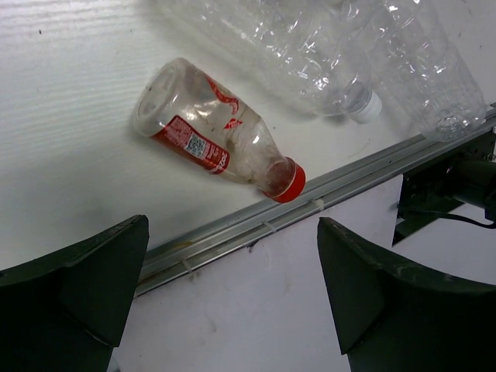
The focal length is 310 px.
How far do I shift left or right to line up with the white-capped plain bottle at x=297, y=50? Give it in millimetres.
52 to the right
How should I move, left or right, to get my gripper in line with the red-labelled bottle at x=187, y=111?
left
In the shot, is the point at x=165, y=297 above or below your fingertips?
below
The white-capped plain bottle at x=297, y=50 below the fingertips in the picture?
no
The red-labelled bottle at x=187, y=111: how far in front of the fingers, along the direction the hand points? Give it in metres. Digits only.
0.073
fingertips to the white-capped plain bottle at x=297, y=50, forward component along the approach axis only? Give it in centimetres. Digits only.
18.0
